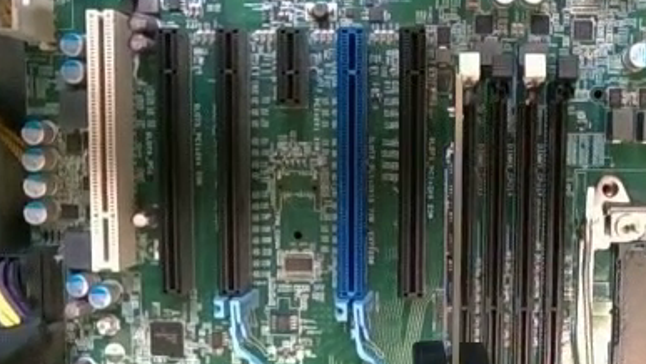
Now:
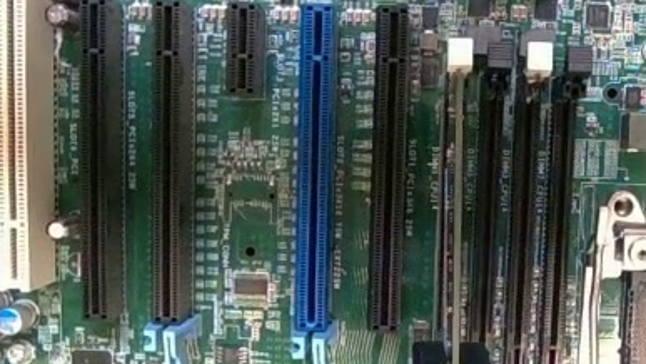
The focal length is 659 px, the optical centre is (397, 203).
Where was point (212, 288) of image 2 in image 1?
[267, 266]
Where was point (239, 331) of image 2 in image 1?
[290, 302]
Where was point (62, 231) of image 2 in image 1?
[144, 220]
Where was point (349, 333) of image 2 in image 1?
[383, 301]
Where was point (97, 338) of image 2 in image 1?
[171, 311]
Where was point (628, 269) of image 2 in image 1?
[615, 241]
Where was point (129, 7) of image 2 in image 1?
[194, 34]
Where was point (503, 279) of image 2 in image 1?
[510, 252]
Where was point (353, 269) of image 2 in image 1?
[384, 247]
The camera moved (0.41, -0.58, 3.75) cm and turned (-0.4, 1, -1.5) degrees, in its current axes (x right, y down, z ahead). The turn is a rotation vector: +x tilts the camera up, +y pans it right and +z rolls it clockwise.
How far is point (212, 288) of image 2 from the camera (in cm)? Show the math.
Same point in image 1: (267, 266)
Lens distortion: small
Corrected for the turn = (267, 266) rotated by (0.4, -1, 1.5) degrees = (254, 258)
Disparity in x = 254 − 212 = 42 px
Pixels from centre = 254 − 397 = -143 px
Depth = (focal length × move right − pixels from centre × move ahead) ÷ disparity = (659 × 0.41 − (-143) × 3.75) ÷ 42 = (270.19 − (-536.25)) ÷ 42 = 806.44 ÷ 42 = 19.2 cm
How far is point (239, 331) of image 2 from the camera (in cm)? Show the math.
Same point in image 1: (290, 302)
Lens distortion: small
Corrected for the turn = (290, 302) rotated by (0.4, -1, 1.5) degrees = (276, 295)
Disparity in x = 276 − 239 = 37 px
Pixels from centre = 276 − 397 = -121 px
Depth = (focal length × move right − pixels from centre × move ahead) ÷ disparity = (659 × 0.41 − (-121) × 3.75) ÷ 37 = (270.19 − (-453.75)) ÷ 37 = 723.94 ÷ 37 = 19.6 cm
